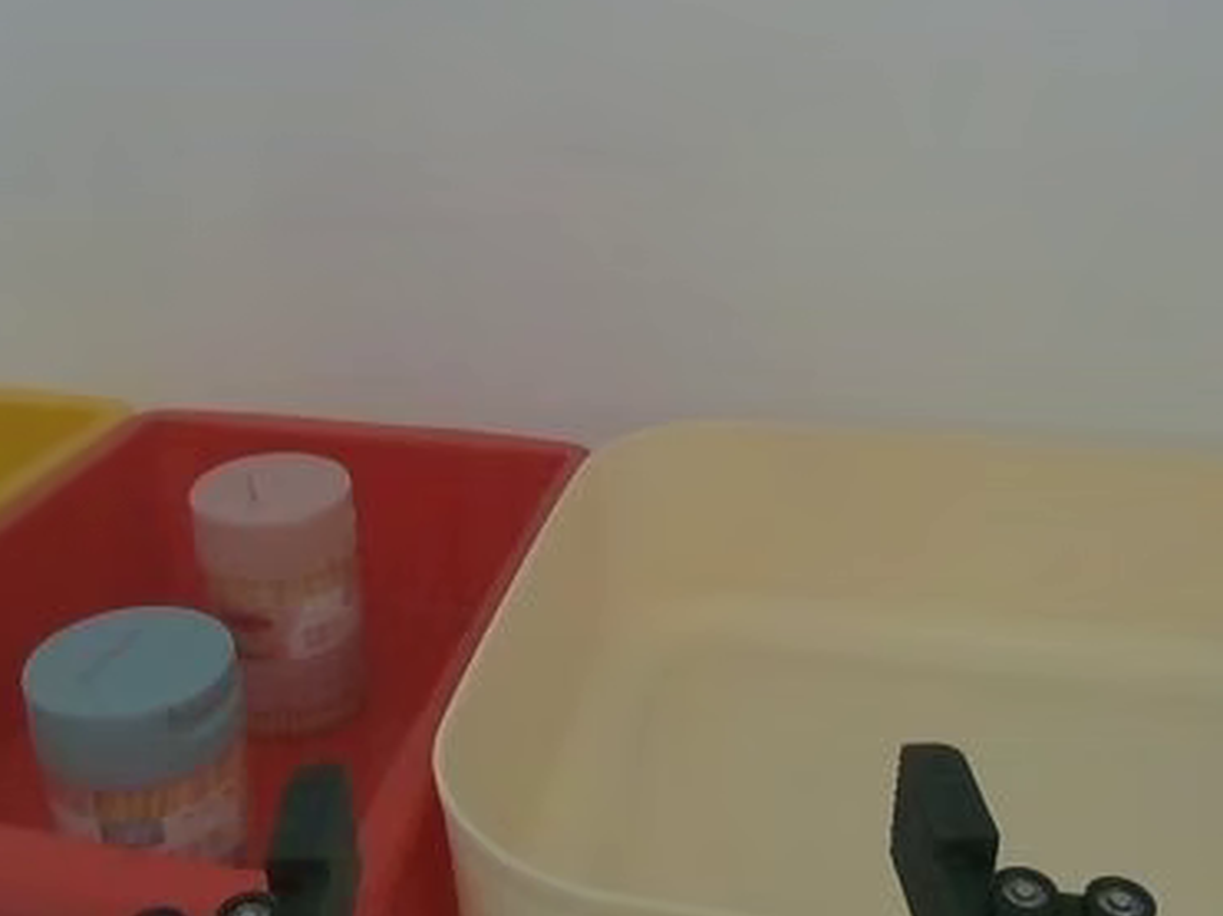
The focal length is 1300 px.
Operator: What is the Euclidean distance between the blue-lidded jar seen at 140,729 and the pink-lidded jar seen at 275,581? Tell me briefly.
Robot: approx 3.7 inches
Operator: Which object has the greater depth, the pink-lidded jar seen at 275,581 or the blue-lidded jar seen at 140,729? Tell me briefly.
Robot: The pink-lidded jar, I'd say.
Operator: How wide does the pink-lidded jar seen at 275,581 measure? Tell me briefly.
Robot: 1.8 inches wide.
